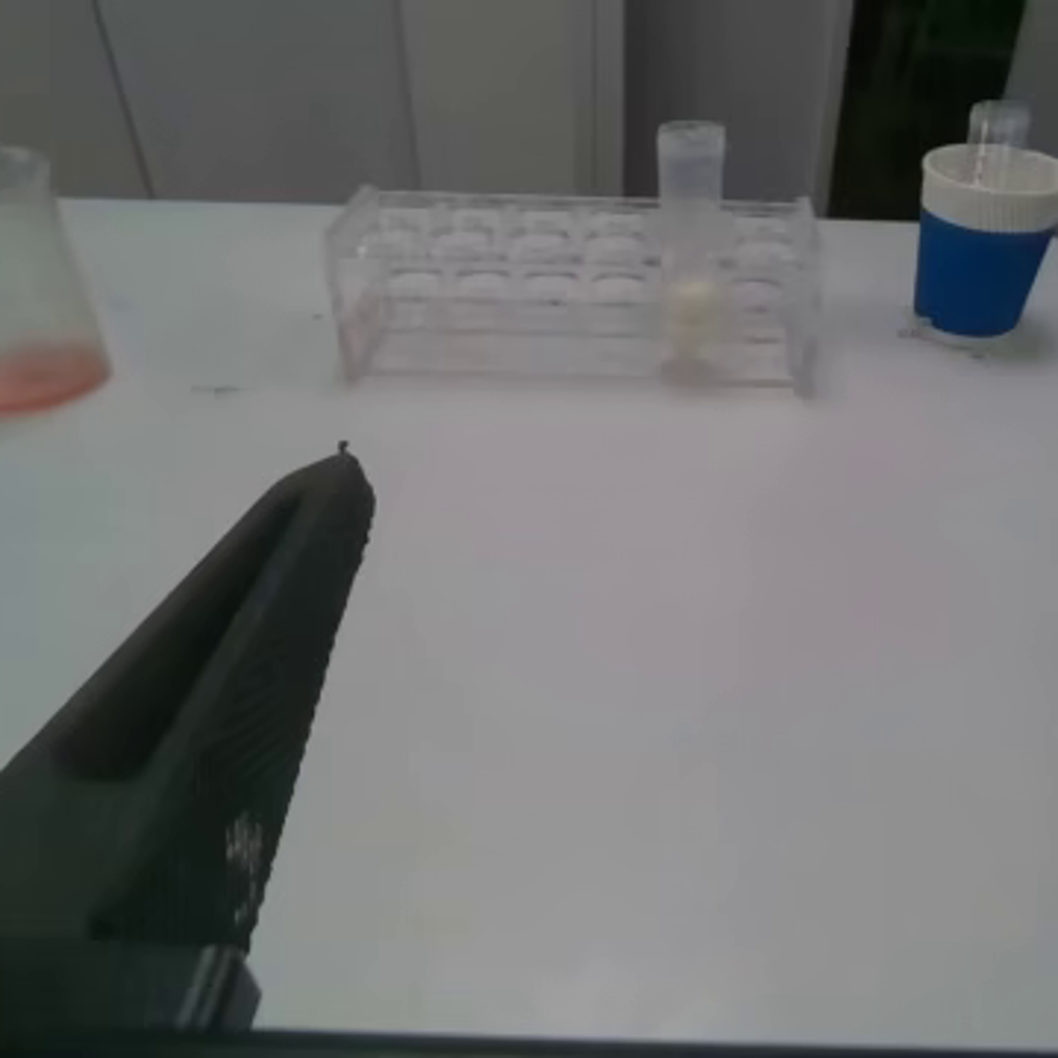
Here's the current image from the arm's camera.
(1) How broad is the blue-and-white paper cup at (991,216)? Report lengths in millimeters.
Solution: 63 millimeters
